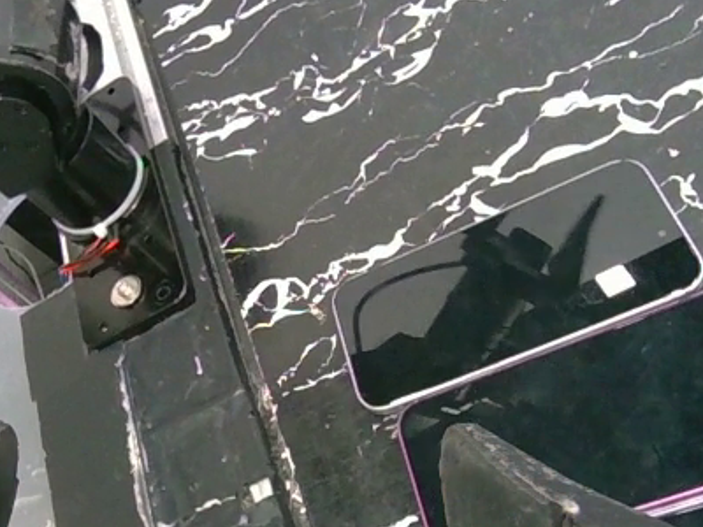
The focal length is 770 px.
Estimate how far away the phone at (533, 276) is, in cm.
31.7
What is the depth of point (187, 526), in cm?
35.7
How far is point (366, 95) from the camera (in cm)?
41.9
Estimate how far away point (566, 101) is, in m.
0.361
